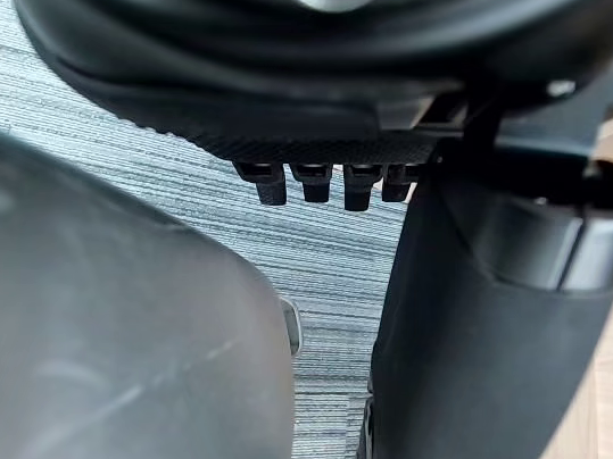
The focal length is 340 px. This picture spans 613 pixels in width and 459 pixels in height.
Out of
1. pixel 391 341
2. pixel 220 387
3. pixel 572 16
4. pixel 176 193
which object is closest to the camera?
pixel 572 16

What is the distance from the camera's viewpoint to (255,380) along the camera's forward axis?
10.5 centimetres

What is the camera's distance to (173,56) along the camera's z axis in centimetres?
4.7

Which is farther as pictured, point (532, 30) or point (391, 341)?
point (391, 341)

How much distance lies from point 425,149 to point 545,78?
2.4 cm

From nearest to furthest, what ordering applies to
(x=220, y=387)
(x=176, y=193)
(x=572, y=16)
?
1. (x=572, y=16)
2. (x=220, y=387)
3. (x=176, y=193)

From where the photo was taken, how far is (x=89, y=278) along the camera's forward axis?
74 mm

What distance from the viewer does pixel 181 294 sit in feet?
0.301

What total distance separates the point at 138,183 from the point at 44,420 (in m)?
0.467

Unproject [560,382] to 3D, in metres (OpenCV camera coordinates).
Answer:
(0.038, 0.023, 0.046)

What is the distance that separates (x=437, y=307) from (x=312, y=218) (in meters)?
0.497

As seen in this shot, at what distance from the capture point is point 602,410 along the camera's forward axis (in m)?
0.462

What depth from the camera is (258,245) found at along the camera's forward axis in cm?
51.2

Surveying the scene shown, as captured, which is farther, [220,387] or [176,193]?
[176,193]

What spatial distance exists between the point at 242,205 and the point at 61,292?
0.454 metres

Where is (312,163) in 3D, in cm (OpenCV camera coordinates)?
(0.2, -1.6, 8.6)

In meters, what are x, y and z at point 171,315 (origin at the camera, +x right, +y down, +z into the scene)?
(-0.033, 0.022, 0.087)

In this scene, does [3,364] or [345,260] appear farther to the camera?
[345,260]

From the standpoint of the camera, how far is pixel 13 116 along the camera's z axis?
460mm

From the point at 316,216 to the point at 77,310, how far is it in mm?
484

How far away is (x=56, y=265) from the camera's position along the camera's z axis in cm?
7.0

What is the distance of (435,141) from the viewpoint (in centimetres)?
6.0
